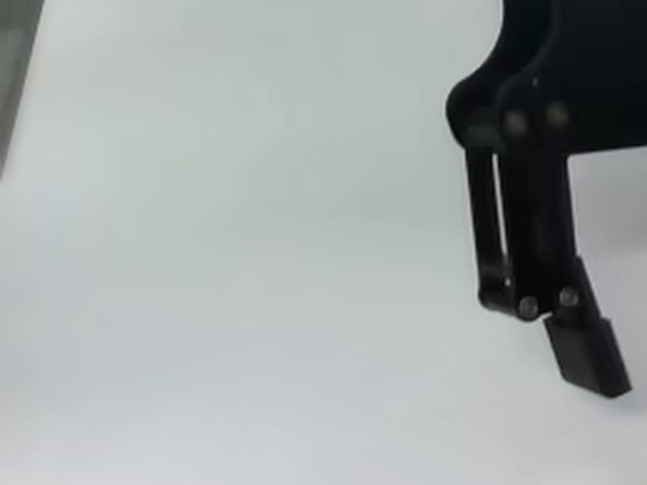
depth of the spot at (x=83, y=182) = 0.487m
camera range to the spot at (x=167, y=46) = 0.542m
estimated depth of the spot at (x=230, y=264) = 0.445m
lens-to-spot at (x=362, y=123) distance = 0.488m
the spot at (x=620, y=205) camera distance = 0.439m
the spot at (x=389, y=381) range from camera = 0.400m
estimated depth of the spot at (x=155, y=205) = 0.472m
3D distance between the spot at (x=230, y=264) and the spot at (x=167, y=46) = 0.128m
